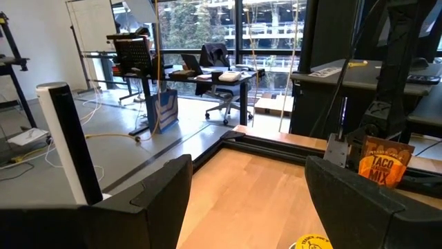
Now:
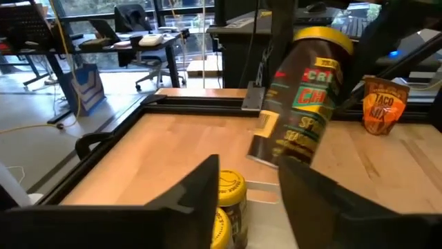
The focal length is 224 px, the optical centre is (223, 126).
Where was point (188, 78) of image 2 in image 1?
[255, 114]
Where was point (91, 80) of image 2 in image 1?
[170, 103]
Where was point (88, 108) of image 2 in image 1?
[162, 127]
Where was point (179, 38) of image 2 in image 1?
[255, 76]
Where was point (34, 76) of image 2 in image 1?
[128, 93]
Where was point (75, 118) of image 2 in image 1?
[150, 134]
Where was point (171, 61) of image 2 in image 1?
[243, 97]
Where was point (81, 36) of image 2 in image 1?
[171, 66]
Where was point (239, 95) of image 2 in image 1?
[318, 147]
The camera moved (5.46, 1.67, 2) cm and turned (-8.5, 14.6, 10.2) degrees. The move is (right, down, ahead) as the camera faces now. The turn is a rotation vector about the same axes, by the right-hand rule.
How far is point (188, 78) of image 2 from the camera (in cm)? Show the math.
In image 1: (255, 114)
Lens distortion: small
With the camera's turn undone = (255, 114) rotated by (8.5, -14.6, -10.2) degrees = (192, 80)
Disparity in x = 192 - 188 = 4 px, too small to triangulate
Estimated depth ≈ 320.9 cm
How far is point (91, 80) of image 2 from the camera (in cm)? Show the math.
In image 1: (170, 103)
Lens distortion: small
With the camera's turn undone = (170, 103) rotated by (8.5, -14.6, -10.2) degrees = (95, 81)
Disparity in x = 95 - 91 = 4 px, too small to triangulate
Estimated depth ≈ 262.2 cm
